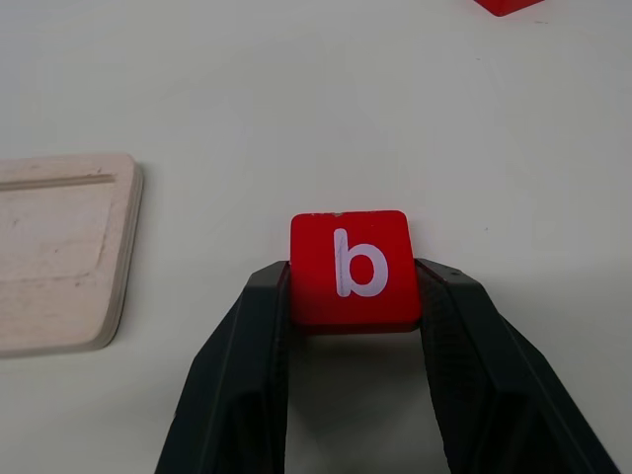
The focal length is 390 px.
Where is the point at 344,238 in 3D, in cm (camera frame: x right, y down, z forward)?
(0.8, 0.0, 9.5)

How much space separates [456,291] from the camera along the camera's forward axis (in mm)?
74

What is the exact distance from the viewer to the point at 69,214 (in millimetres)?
107

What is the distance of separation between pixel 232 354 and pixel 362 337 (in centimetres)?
5.0

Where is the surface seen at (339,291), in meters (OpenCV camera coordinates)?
(0.007, 0.013, 0.090)

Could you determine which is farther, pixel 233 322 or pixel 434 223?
pixel 434 223

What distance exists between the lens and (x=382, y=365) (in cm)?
9.8

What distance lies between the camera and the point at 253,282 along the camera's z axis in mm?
81

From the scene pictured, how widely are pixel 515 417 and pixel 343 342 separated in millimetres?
48

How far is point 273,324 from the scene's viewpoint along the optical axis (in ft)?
0.223

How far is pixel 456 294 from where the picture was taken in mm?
73

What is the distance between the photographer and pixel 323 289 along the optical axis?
90 millimetres

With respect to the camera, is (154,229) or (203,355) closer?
(203,355)

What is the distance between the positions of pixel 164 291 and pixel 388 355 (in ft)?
0.197

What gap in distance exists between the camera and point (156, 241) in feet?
0.352

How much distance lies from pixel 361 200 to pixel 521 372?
0.217ft

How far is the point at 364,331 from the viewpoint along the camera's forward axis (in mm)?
90

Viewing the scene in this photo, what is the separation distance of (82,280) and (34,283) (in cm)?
1.2

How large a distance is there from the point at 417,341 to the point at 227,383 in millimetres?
59

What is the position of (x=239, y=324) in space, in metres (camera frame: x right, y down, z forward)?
(-0.013, 0.015, 0.068)
